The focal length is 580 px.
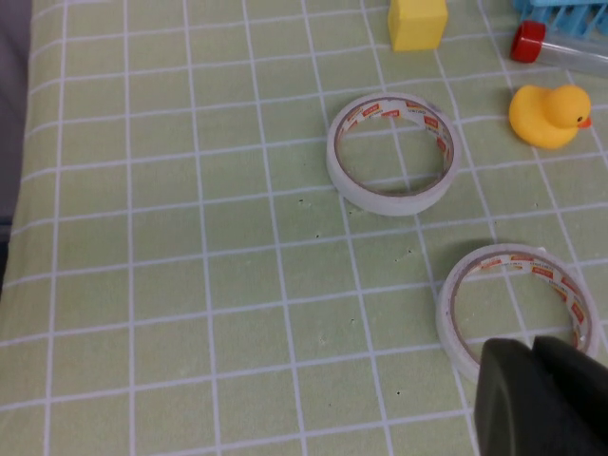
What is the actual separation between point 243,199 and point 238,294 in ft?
0.25

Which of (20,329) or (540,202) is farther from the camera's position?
(540,202)

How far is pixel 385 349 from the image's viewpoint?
1.264 ft

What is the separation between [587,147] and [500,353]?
0.42 metres

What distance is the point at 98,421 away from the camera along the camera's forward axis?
362 millimetres

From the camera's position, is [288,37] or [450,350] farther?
[288,37]

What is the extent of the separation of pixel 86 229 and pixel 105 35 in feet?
0.64

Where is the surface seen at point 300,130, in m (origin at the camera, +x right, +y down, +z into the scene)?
(-0.004, -0.084, 0.467)

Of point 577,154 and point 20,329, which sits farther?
point 577,154

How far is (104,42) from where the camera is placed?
50.8 cm

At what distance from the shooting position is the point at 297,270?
41.1 centimetres

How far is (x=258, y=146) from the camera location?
0.46m

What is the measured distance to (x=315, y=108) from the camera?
1.568ft

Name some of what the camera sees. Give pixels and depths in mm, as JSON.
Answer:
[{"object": "tape roll", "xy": [517, 251], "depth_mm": 400}]

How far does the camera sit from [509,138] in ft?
1.53

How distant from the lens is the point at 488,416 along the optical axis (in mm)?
109

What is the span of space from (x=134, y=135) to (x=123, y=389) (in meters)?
0.20

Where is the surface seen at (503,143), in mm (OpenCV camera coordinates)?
(158, -73, 464)
